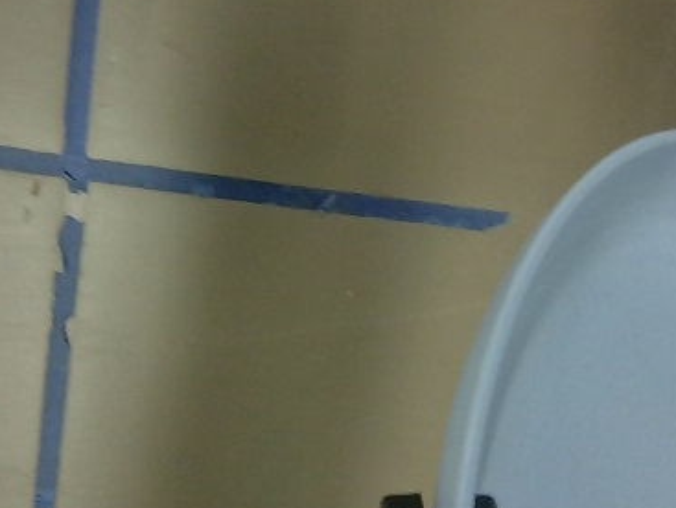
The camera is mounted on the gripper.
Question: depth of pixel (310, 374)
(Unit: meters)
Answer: I'd say 0.390 meters.

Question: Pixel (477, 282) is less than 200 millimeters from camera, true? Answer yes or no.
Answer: No

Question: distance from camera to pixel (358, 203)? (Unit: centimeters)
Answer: The camera is 36.8 centimeters from pixel (358, 203).

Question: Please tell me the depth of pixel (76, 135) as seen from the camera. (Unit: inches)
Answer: Close to 13.9 inches.

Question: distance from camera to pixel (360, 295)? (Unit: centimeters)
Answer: 38.0 centimeters from the camera.

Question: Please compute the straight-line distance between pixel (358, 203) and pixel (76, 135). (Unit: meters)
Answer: 0.119 meters or so.

